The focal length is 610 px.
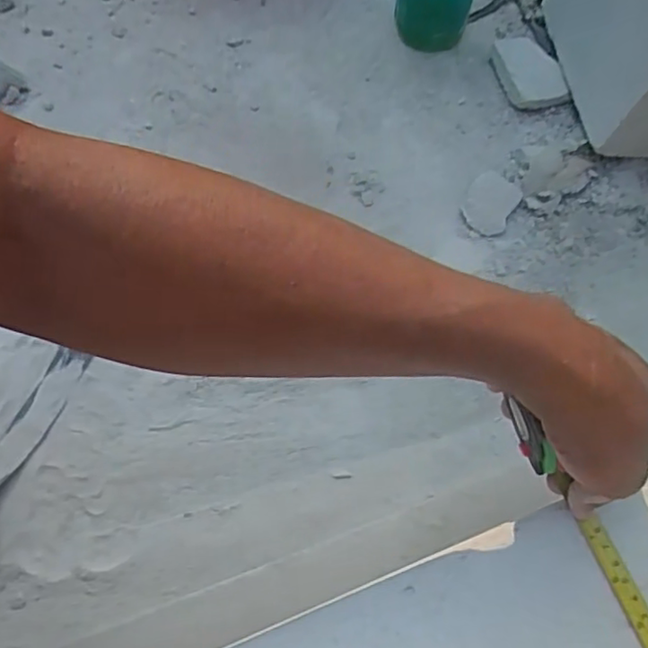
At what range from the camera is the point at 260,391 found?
609 mm

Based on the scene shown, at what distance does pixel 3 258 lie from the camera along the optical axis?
0.708 ft

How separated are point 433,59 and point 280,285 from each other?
681 millimetres

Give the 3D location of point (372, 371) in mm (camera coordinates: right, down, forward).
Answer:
(23, 22, 282)

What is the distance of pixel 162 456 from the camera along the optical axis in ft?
1.911

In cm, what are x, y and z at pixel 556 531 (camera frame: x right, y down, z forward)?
(13.9, 12.4, 36.0)

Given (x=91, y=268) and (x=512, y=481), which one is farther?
(x=512, y=481)

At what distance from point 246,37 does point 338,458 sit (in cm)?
56.6

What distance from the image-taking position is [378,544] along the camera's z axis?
45.3 cm

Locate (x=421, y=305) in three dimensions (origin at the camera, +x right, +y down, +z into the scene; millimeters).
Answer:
(40, -8, 252)

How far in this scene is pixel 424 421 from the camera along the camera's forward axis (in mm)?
600

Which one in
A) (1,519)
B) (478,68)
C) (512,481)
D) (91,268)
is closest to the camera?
(91,268)

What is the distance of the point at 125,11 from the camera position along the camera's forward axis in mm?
859

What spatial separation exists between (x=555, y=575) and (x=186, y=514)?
0.333 meters

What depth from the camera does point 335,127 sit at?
0.754 meters

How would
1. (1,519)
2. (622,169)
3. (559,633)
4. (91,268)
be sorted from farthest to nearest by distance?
(622,169) > (1,519) > (559,633) > (91,268)

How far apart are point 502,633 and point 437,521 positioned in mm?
125

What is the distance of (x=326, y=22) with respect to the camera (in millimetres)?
817

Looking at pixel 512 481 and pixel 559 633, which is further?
pixel 512 481

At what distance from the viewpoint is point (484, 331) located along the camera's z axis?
256mm

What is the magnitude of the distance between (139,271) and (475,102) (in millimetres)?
663

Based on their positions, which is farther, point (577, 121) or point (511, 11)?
point (511, 11)

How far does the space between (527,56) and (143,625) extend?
785mm
